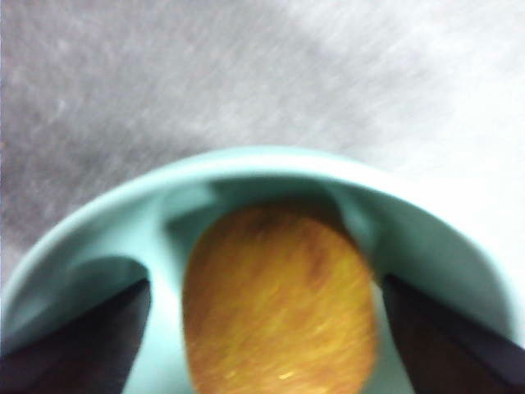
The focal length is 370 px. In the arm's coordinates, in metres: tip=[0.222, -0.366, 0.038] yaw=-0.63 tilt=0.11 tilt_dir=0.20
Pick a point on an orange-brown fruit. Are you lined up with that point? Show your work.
Orange-brown fruit: pixel (279, 304)
Going straight down, the gripper lands at: (271, 287)
Error right in the image ≈ 0.000 m
Error up in the image ≈ 0.012 m (measured parallel to the ground, though from here the point appears below the landing spot)
Image right, in the arm's axes = (cos(yaw), sin(yaw)) = (cos(-0.63), sin(-0.63)) = (0.808, -0.589)
Image up, in the arm's axes = (-sin(yaw), cos(yaw)) = (0.589, 0.808)
Move = error right × image right + error up × image up = 0.000 × (0.808, -0.589) + 0.012 × (0.589, 0.808) = (0.007, 0.010) m
Target = tip + move = (0.222, -0.366) + (0.007, 0.010) = (0.229, -0.356) m
Length of the move = √(0.007² + 0.010²) = 0.012 m
Lined up (within 0.02 m)? 0.012 < 0.02, so yes
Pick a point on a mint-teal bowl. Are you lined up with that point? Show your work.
Mint-teal bowl: pixel (247, 168)
Going straight down, the gripper lands at: (271, 287)
Error right in the image ≈ -0.008 m
Error up in the image ≈ 0.048 m
Image right, in the arm's axes = (cos(yaw), sin(yaw)) = (cos(-0.63), sin(-0.63)) = (0.808, -0.589)
Image up, in the arm's axes = (-sin(yaw), cos(yaw)) = (0.589, 0.808)
Move = error right × image right + error up × image up = -0.008 × (0.808, -0.589) + 0.048 × (0.589, 0.808) = (0.022, 0.043) m
Target = tip + move = (0.222, -0.366) + (0.022, 0.043) = (0.244, -0.323) m
Length of the move = √(0.022² + 0.043²) = 0.048 m
Lined up (within 0.02 m)? 0.048 ≥ 0.02, so no
